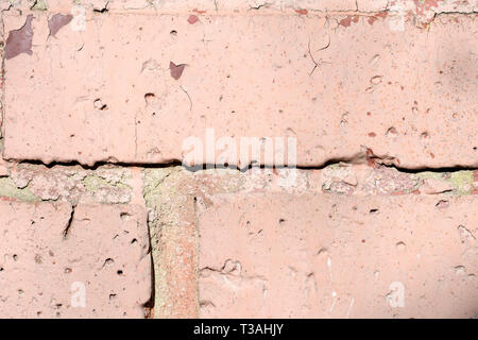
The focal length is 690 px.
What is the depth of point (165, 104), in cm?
30.4
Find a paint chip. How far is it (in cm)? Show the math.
Pixel: (20, 40)
Opposite edges: (9, 58), (32, 15)
Span in pixels = sqrt((32 - 9)^2 + (58 - 15)^2) = 49 px
True span ≈ 2.2 cm
Distance from the camera = focal length * true span / span in pixels = 690 * 2.2 / 49 = 31.0 cm
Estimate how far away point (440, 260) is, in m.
0.306
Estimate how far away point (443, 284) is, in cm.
30.7
